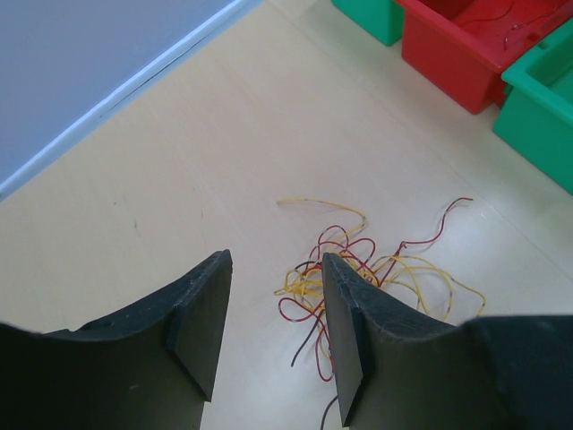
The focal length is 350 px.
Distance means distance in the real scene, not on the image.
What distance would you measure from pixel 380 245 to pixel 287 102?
0.187m

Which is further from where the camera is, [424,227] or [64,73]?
[64,73]

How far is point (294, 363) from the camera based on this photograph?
29.9 centimetres

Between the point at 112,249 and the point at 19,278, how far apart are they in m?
0.124

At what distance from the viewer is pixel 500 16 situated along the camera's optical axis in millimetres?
351

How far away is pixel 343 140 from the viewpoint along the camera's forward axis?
1.158 ft

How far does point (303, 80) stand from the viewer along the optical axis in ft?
1.271

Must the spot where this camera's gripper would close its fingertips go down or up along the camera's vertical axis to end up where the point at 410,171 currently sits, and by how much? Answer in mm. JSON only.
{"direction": "up", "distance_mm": 62}

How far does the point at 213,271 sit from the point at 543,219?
0.292 m

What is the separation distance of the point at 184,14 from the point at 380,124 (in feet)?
0.948

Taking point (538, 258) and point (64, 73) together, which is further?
point (64, 73)

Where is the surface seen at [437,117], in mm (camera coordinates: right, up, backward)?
(143, 99, -337)

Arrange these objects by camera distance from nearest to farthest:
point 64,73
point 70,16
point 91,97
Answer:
point 70,16 < point 64,73 < point 91,97

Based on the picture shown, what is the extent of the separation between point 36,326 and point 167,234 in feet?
0.577

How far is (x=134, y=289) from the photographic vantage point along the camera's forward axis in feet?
1.173

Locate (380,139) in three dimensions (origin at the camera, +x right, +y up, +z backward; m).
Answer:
(0.090, 0.079, -0.344)

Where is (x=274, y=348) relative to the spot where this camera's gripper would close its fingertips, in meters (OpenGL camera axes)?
(-0.007, -0.096, -0.158)

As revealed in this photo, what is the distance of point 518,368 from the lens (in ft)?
0.103

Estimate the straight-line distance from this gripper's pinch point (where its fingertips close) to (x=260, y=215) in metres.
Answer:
0.202

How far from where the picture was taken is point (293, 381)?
0.295 meters

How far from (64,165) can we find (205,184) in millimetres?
204

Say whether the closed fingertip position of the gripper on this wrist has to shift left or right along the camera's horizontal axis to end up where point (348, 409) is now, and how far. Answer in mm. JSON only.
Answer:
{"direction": "right", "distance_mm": 21}

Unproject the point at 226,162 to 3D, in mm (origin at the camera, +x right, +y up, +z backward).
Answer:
(-67, 62, -378)

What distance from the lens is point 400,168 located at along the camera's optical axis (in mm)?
330

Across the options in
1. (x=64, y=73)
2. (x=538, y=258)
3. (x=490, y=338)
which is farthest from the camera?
(x=64, y=73)

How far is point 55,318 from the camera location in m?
0.370

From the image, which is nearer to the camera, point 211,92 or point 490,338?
point 490,338
